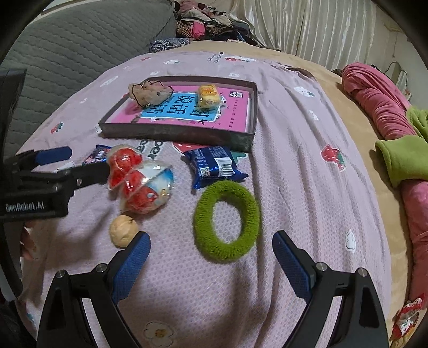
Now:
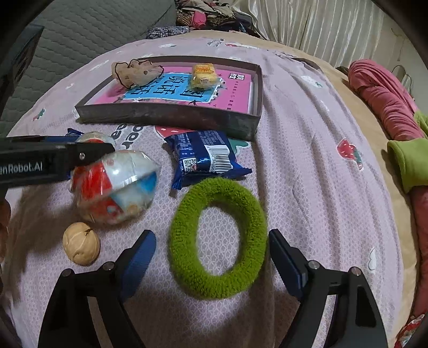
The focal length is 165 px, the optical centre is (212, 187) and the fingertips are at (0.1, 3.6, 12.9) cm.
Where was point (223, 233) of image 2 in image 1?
[229, 218]
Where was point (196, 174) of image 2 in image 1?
[210, 178]
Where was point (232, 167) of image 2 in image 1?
[234, 173]
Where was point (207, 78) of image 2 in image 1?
[211, 99]
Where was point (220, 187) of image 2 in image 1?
[226, 186]
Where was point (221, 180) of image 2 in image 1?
[227, 182]
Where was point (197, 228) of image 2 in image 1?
[212, 214]
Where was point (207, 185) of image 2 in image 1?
[218, 185]
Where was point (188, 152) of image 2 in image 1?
[203, 163]
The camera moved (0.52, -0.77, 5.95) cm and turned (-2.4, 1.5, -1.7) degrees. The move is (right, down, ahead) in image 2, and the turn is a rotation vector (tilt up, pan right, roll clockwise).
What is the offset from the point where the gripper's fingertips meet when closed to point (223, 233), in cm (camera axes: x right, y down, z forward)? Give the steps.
In image 1: (229, 218)
Lens distortion: small
With the camera's turn undone = (229, 218) rotated by (2.4, -1.5, 1.7) degrees = (224, 211)
Parallax in y = 211 - 233 = -22 px
Pixels from centre = 211 - 187 = 24 px
Depth = (focal length * move down - pixels from centre * move ahead) / parallax = (165 * (-0.77) - 24 * 5.95) / (-22) = (-127.05 - 142.8) / (-22) = -269.85 / (-22) = 12.3 cm
Right of the camera = (x - centre x) * depth / focal length = (223 - 212) * 12.3 / 165 = 0.8 cm
Down from the camera = (y - centre y) * depth / focal length = (233 - 187) * 12.3 / 165 = 3.4 cm
Offset = (right, down, depth) - fingertips = (0.8, 3.4, 12.3) - (0.1, 3.6, 12.9) = (0.7, -0.2, -0.6) cm
If I closed now, would that point be between the fingertips? yes
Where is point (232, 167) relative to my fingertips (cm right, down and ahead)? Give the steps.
In image 1: (234, 173)
Lens distortion: small
With the camera's turn undone = (234, 173) rotated by (2.4, -1.5, 1.7) degrees = (230, 167)
Parallax in x = 230 - 232 = -2 px, too small to triangulate
Depth by eye ~ 14.1 cm
Right of the camera = (x - centre x) * depth / focal length = (232 - 212) * 14.1 / 165 = 1.7 cm
Down from the camera = (y - centre y) * depth / focal length = (167 - 187) * 14.1 / 165 = -1.7 cm
Offset = (right, down, depth) - fingertips = (1.7, -1.7, 14.1) - (0.1, 3.6, 12.9) = (1.6, -5.3, 1.2) cm
If I closed now, would that point be between the fingertips? no
